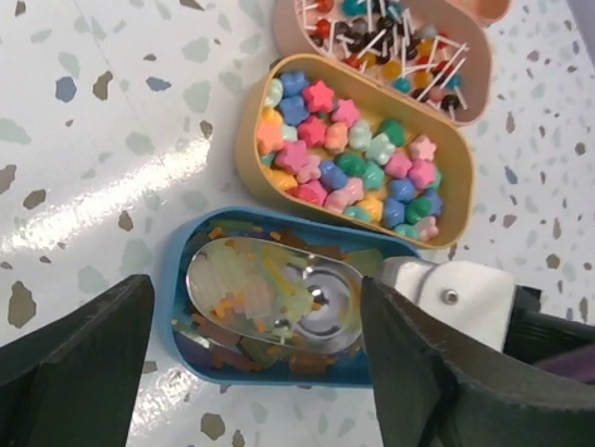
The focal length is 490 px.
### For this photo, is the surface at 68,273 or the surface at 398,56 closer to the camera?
the surface at 68,273

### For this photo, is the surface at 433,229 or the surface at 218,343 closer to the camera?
the surface at 218,343

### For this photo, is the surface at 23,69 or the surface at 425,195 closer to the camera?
the surface at 23,69

